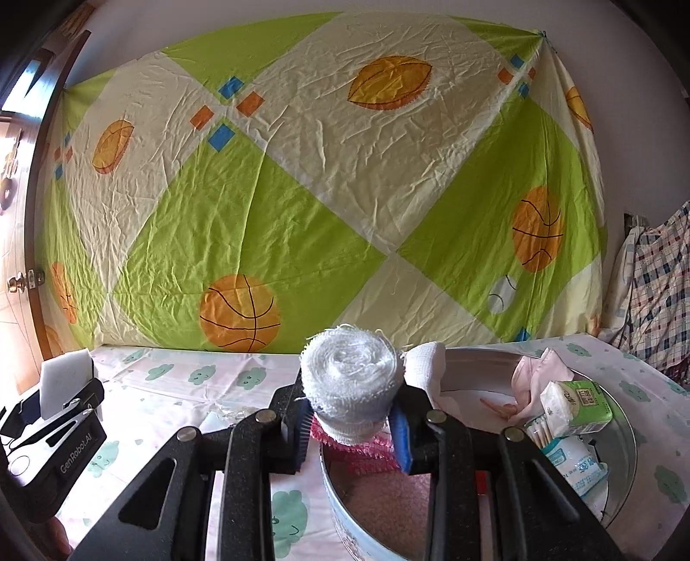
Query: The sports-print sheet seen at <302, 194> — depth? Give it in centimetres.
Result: 36.2
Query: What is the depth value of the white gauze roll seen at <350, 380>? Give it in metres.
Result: 0.082
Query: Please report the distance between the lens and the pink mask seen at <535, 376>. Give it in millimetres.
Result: 213
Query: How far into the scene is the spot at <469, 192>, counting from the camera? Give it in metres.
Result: 0.375
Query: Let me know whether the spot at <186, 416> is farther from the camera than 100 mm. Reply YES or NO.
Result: YES
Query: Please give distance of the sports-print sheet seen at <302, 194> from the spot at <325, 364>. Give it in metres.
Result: 0.329
